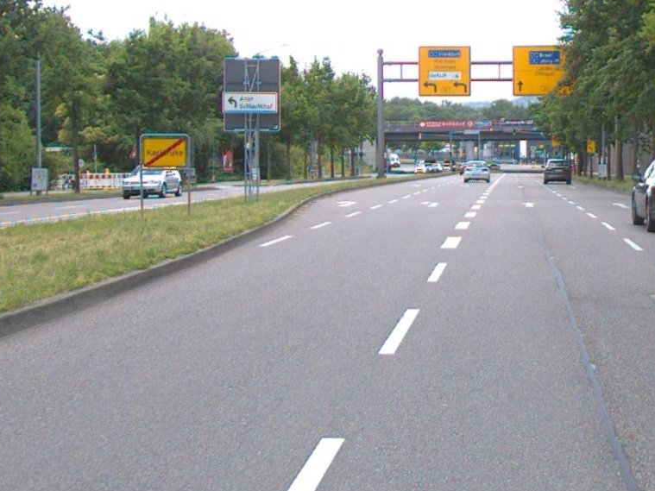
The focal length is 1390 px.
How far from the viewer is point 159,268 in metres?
16.4

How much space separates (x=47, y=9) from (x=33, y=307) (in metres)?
46.0

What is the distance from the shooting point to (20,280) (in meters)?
13.7

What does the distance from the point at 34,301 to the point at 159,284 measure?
347 centimetres

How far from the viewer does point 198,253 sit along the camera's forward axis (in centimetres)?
1883

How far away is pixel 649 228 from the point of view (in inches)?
1049

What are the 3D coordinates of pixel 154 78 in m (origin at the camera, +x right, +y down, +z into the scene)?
(-8.93, -8.37, 74.51)

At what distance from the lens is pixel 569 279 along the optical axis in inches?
641

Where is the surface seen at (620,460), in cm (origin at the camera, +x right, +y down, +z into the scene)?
(144, 102, 684)

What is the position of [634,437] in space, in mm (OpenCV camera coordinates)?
(1620, 973, 7302)

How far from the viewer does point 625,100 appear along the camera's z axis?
7119 centimetres

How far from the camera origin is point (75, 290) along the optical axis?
535 inches

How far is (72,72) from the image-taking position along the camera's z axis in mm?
64681

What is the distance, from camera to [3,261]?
54.6ft
